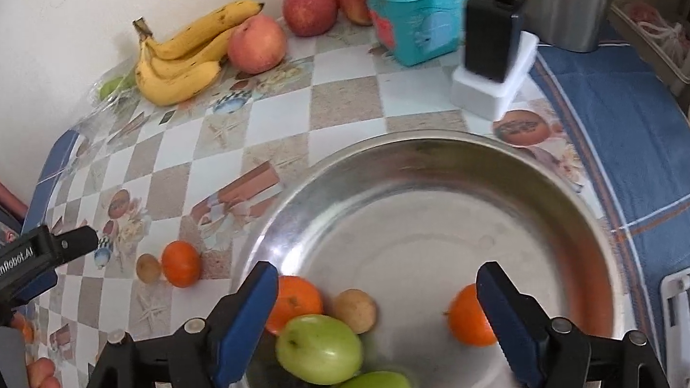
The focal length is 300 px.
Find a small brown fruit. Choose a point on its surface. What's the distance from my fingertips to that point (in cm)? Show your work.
Where the fingertips would meet: at (377, 268), depth ≈ 12.9 cm
Small brown fruit: at (354, 308), depth ≈ 15.7 cm
Ahead = object depth − fingertip depth = 15.7 − 12.9 = 2.8 cm
Right of the fingertips ≈ -1.3 cm
Down from the fingertips ≈ 3.2 cm
Total distance = √(ahead² + right² + down²) = √(2.8² + (-1.3)² + 3.2²) = 4.4 cm
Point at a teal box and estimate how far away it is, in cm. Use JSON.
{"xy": [415, 10], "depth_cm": 22.1}
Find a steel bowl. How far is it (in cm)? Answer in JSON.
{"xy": [561, 201], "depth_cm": 15.9}
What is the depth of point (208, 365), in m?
0.057
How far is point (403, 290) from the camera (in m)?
0.179
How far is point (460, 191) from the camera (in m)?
0.199
